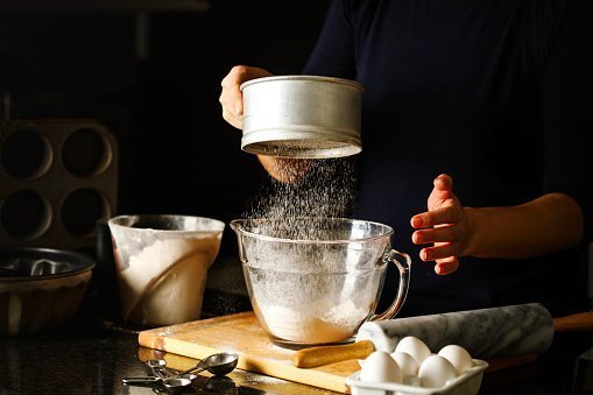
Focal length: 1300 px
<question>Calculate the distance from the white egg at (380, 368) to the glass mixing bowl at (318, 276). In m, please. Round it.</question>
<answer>0.3</answer>
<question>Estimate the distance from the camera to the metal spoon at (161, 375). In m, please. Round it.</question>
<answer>1.6</answer>
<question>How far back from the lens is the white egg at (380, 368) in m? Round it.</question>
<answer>1.5</answer>
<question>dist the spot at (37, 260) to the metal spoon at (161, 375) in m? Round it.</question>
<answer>0.5</answer>
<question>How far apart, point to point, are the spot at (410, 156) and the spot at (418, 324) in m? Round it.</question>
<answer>0.5</answer>
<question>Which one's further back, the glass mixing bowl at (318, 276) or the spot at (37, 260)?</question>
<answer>spot at (37, 260)</answer>
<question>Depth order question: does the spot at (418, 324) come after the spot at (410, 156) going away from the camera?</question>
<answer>no</answer>
